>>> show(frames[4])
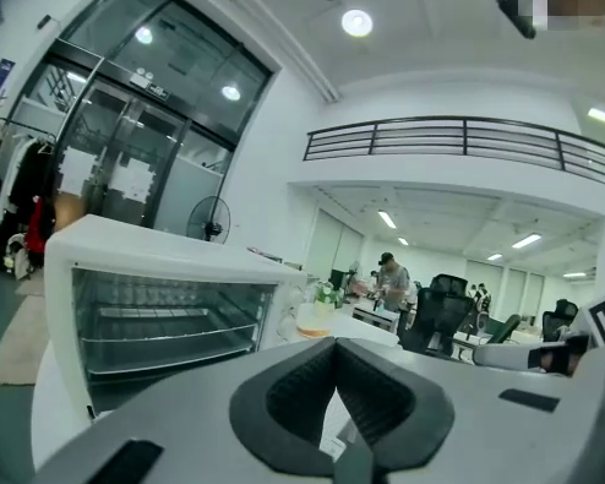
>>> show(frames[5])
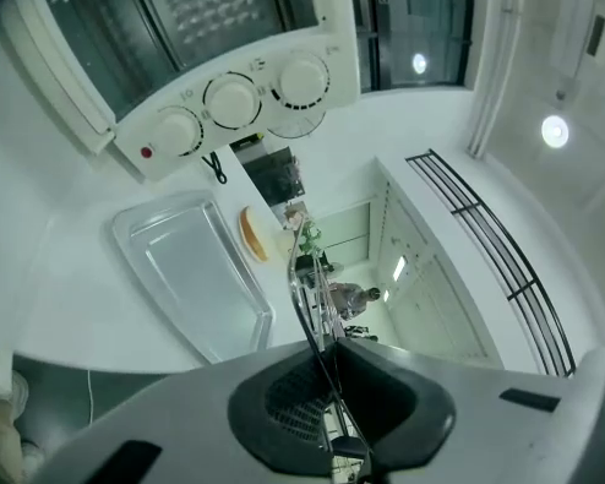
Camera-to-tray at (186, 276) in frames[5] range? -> The camera sees the tray at (186, 276) in frames[5] at a depth of 0.23 metres.
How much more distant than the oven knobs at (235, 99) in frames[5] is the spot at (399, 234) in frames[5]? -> Behind the oven knobs at (235, 99) in frames[5], at a greater camera distance, sits the spot at (399, 234) in frames[5], by 3.62 metres.
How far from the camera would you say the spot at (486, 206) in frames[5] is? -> The depth of the spot at (486, 206) in frames[5] is 2.12 metres.
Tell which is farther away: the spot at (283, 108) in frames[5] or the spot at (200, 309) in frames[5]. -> Out of the spot at (283, 108) in frames[5] and the spot at (200, 309) in frames[5], the one further from the camera is the spot at (200, 309) in frames[5].
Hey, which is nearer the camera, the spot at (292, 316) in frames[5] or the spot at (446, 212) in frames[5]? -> Measured from the camera, the closer of the spot at (292, 316) in frames[5] and the spot at (446, 212) in frames[5] is the spot at (292, 316) in frames[5].
